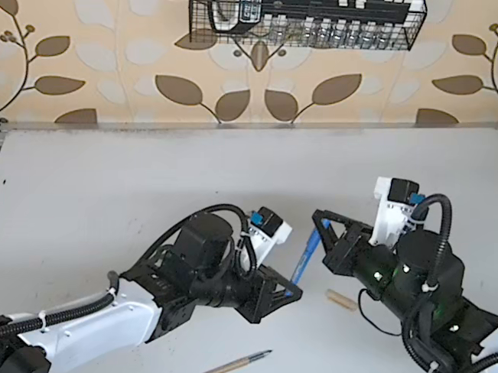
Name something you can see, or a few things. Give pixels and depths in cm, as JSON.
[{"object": "beige pen cap", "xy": [349, 304], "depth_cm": 95.0}]
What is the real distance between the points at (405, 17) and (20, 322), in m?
0.687
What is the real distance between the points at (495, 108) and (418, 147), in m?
0.180
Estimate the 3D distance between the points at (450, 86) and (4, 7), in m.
0.902
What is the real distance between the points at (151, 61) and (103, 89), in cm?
13.0
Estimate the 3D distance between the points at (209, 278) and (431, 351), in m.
0.267
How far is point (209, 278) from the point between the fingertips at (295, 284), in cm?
17.6
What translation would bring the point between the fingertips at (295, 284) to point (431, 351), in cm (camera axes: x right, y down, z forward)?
12.2, 3.7, -20.5
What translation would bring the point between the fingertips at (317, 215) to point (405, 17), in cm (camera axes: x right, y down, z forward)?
14.1, -29.6, 5.2
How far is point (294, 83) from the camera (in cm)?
118.0
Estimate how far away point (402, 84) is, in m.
1.174
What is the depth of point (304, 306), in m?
0.813
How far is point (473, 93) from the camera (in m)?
1.187
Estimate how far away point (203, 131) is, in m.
1.223
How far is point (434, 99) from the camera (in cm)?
119.8
